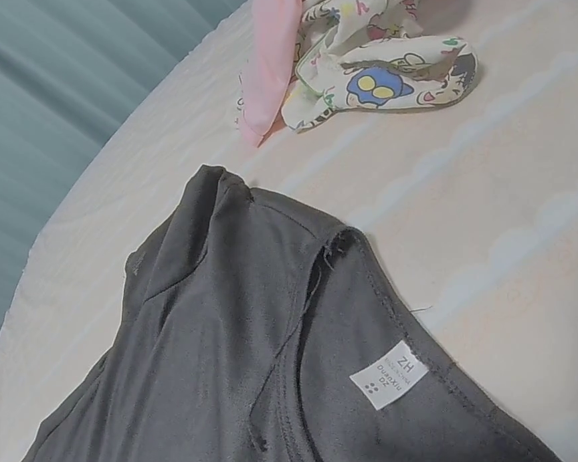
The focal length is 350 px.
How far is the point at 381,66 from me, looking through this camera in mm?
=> 244
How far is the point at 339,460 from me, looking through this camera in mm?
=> 131
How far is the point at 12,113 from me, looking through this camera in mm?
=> 1286
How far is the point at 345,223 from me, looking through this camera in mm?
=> 215
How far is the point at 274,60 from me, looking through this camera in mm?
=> 292
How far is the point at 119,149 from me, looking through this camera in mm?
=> 891
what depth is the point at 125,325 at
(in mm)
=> 299
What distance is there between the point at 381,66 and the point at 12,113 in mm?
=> 1689
